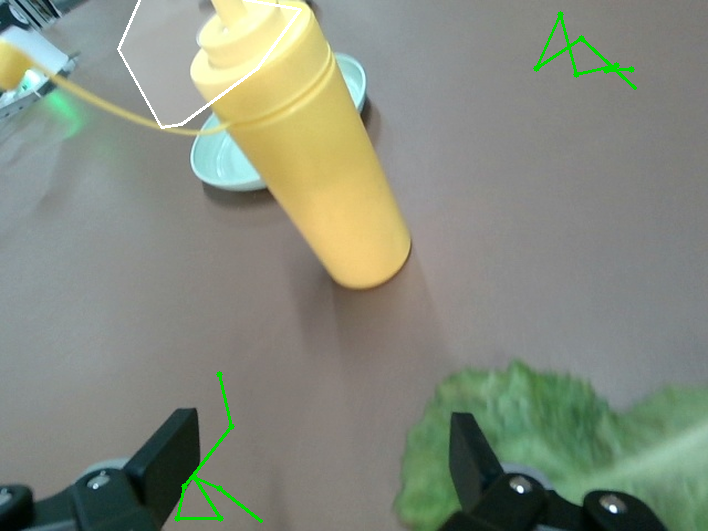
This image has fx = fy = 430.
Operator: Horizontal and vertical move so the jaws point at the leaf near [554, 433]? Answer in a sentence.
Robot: Aligning the claw with the leaf near [554, 433] in the gripper's frame takes 0.103 metres right and 0.020 metres down.
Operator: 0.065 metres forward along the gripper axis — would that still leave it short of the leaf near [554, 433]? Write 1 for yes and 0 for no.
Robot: 0
